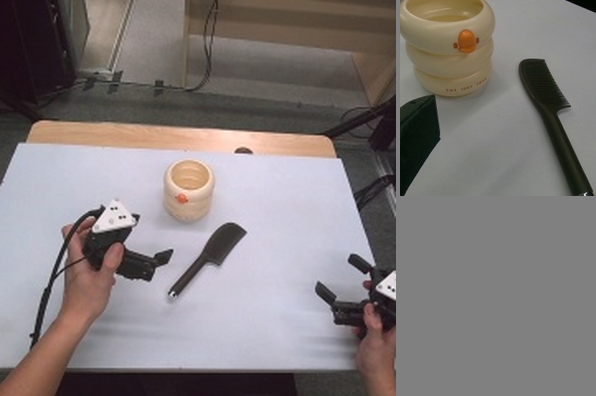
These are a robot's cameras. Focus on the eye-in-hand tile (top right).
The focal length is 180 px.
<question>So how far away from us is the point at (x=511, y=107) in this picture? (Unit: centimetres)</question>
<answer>23.4</answer>
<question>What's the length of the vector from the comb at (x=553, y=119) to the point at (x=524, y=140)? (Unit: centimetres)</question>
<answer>4.3</answer>
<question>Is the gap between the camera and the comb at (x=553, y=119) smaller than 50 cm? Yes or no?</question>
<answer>Yes</answer>
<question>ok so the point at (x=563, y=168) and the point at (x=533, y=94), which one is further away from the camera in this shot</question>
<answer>point at (x=533, y=94)</answer>
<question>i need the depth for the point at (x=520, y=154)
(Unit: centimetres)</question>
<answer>19.4</answer>
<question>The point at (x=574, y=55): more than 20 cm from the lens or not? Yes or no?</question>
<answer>Yes</answer>
